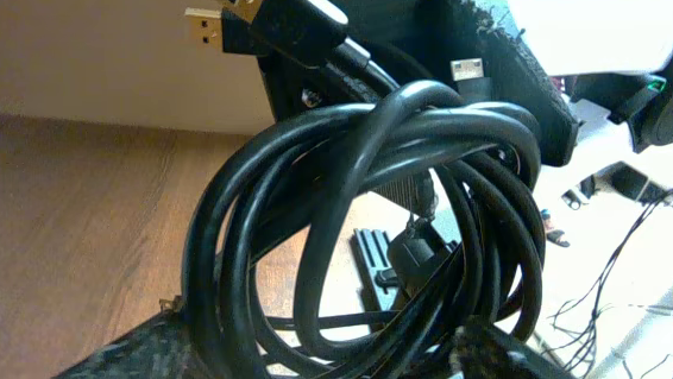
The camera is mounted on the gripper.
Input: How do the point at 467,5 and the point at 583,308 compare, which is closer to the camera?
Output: The point at 467,5 is nearer the lens.
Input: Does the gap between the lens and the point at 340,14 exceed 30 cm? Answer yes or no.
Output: No
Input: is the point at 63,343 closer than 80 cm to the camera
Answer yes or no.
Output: Yes
